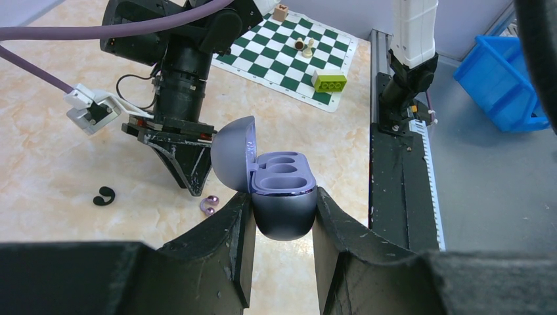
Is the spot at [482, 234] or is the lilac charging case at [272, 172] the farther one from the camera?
The spot at [482, 234].
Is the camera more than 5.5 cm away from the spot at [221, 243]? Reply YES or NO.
YES.
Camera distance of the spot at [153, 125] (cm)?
31.5 cm.
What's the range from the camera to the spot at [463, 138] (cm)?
63.4 cm.
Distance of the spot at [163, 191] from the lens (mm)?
414 mm.
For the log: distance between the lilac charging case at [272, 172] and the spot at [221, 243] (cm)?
5.4 cm.
